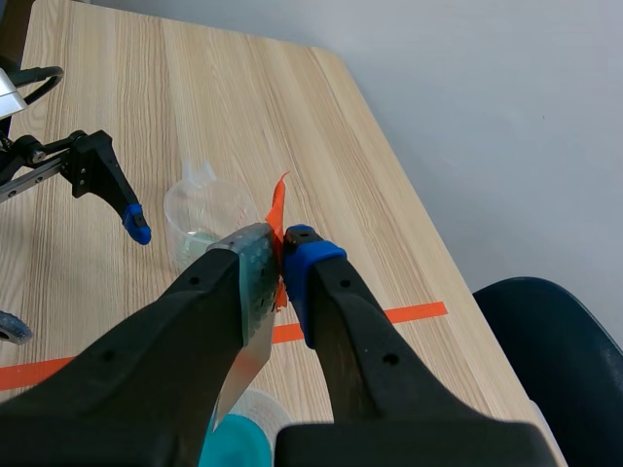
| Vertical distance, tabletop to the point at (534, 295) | 4.7 centimetres |
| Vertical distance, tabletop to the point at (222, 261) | 32.3 centimetres |
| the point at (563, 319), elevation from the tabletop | 5.7 centimetres |
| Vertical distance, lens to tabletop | 40.9 centimetres |
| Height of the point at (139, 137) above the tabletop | 0.0 centimetres |
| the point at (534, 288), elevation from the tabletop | 5.1 centimetres |
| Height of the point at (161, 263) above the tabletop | 0.0 centimetres |
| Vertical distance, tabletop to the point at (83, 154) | 17.6 centimetres |
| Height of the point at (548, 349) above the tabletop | 2.8 centimetres |
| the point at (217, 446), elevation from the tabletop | 1.7 centimetres |
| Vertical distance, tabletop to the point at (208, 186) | 7.8 centimetres |
